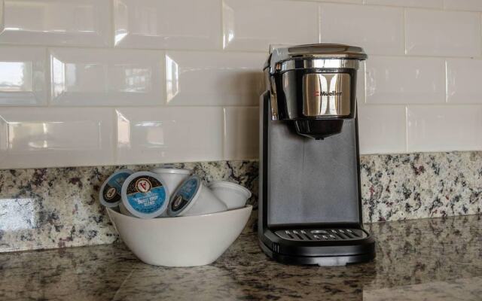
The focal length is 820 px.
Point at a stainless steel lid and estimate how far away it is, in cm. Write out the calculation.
Location: (315, 56)
Edge pixels: (266, 60), (366, 54)
Span in the image = sqrt((366 - 266)^2 + (60 - 54)^2) = 100 px
Real span: about 10.6 cm
Depth = focal length * real span / span in the image = 820 * 10.6 / 100 = 86.9 cm
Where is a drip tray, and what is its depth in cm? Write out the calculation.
Location: (321, 234)
Edge pixels: (276, 234), (367, 235)
Span in the image = sqrt((367 - 276)^2 + (235 - 234)^2) = 91 px
Real span: about 10.3 cm
Depth = focal length * real span / span in the image = 820 * 10.3 / 91 = 92.8 cm
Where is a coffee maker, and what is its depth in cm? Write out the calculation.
Location: (311, 158)
Edge pixels: (308, 45), (314, 263)
Span in the image = sqrt((314 - 308)^2 + (263 - 45)^2) = 218 px
Real span: about 25.1 cm
Depth = focal length * real span / span in the image = 820 * 25.1 / 218 = 94.4 cm
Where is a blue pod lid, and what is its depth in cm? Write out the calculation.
Location: (144, 195)
Edge pixels: (127, 177), (163, 211)
Span in the image = sqrt((163 - 127)^2 + (211 - 177)^2) = 50 px
Real span: about 5.2 cm
Depth = focal length * real span / span in the image = 820 * 5.2 / 50 = 85.3 cm
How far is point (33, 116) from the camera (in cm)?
98.5
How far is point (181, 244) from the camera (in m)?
0.863
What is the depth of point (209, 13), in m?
1.051
